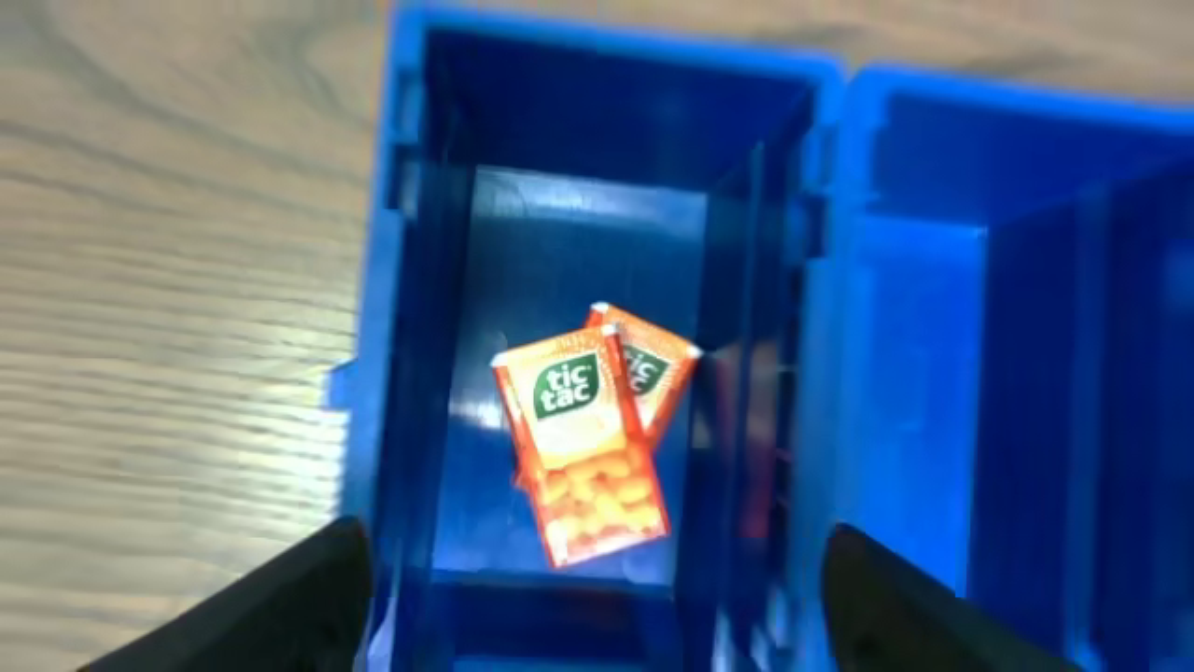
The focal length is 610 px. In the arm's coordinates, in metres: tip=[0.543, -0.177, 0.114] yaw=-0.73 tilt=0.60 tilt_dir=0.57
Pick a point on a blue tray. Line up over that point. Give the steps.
Blue tray: pixel (905, 234)
Spot straight below the gripper: (556, 499)
Offset right in the picture ≈ 0.130 m
Offset up in the picture ≈ 0.090 m
Picture right, in the arm's axes = (cos(yaw), sin(yaw)) = (cos(-0.73), sin(-0.73)) = (0.745, -0.667)
Picture up, in the arm's axes = (-sin(yaw), cos(yaw)) = (0.667, 0.745)
Move = offset right * picture right + offset up * picture up = 0.130 * (0.745, -0.667) + 0.090 * (0.667, 0.745) = (0.157, -0.020) m
Goal = tip + move = (0.543, -0.177) + (0.157, -0.020) = (0.700, -0.197) m
Distance to move = sqrt(0.157^2 + (-0.020)^2) = 0.158 m
Lined up before moving (within 0.02 m)? 0.158 >= 0.02, so no
